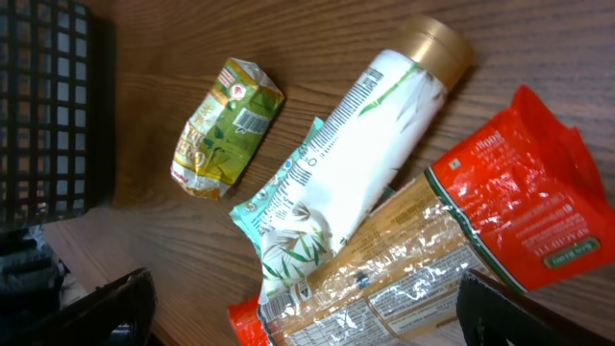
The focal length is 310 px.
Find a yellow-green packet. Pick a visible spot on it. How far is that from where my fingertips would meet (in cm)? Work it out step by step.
Where the fingertips would meet: pixel (304, 286), depth ≈ 9.5 cm
Yellow-green packet: pixel (225, 129), depth ≈ 28.5 cm
Forward = object depth - fingertip depth = 28.5 - 9.5 = 19.0 cm
Right of the fingertips ≈ -7.2 cm
Down from the fingertips ≈ -7.4 cm
Straight-line distance = √(forward² + right² + down²) = √(19.0² + (-7.2)² + (-7.4)²) = 21.6 cm
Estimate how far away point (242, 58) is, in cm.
33.4
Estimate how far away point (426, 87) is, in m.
0.18
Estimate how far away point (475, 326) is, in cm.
8.5
